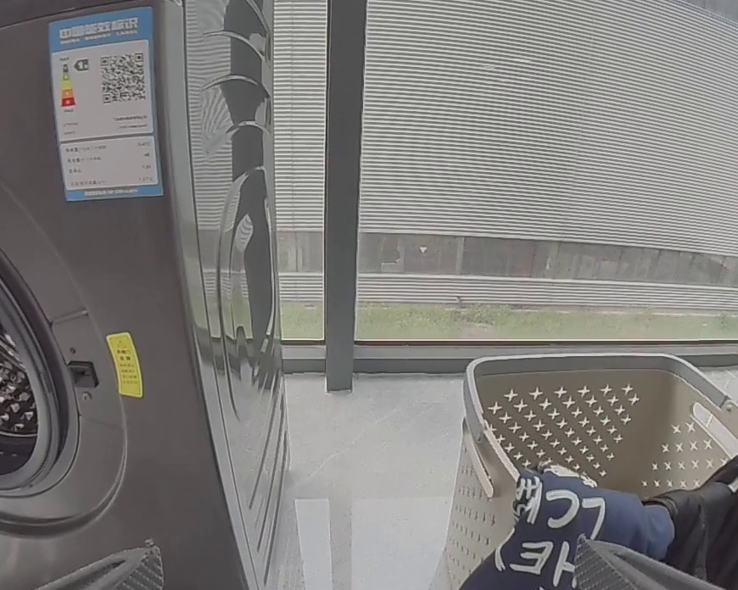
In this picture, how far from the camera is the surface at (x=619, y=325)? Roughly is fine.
about 127 cm

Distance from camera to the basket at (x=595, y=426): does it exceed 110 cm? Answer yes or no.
no

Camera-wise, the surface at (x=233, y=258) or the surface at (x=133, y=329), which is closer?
the surface at (x=133, y=329)

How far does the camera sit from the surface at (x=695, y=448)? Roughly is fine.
about 54 cm

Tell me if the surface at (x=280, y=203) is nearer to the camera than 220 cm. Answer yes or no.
yes

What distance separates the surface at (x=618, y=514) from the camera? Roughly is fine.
about 33 cm

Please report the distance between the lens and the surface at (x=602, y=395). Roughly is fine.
about 62 cm

